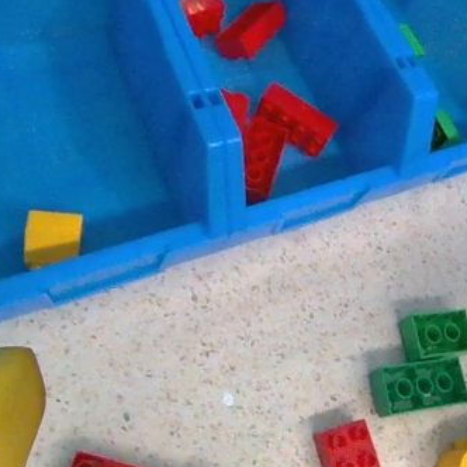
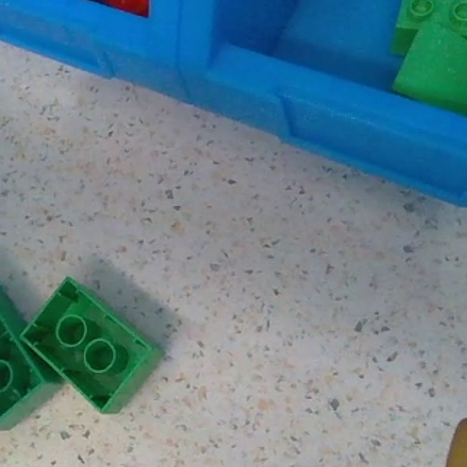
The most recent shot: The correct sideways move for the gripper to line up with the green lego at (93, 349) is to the left.
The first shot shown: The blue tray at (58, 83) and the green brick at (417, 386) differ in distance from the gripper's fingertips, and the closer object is the green brick.
